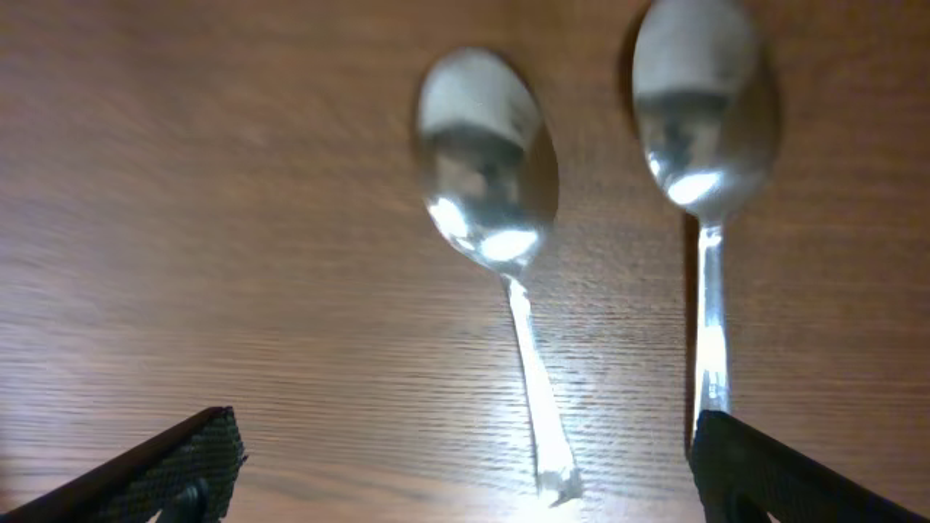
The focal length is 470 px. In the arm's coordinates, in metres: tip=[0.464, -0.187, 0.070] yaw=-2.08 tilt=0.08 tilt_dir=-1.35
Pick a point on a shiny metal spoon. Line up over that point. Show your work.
Shiny metal spoon: at (488, 167)
Where the gripper would land: (449, 277)
Error right in the image ≈ 0.013 m
Error up in the image ≈ 0.040 m
Image right, in the arm's axes = (cos(yaw), sin(yaw)) = (cos(-2.08), sin(-2.08)) = (-0.487, -0.873)
Image up, in the arm's axes = (-sin(yaw), cos(yaw)) = (0.873, -0.487)
Move = error right · image right + error up · image up = 0.013 · (-0.487, -0.873) + 0.040 · (0.873, -0.487) = (0.029, -0.031) m
Goal = tip + move = (0.464, -0.187) + (0.029, -0.031) = (0.493, -0.218) m
Length of the move = √(0.029² + (-0.031)²) = 0.042 m
Lined up to begin with (within 0.02 m)? 0.042 ≥ 0.02, so no
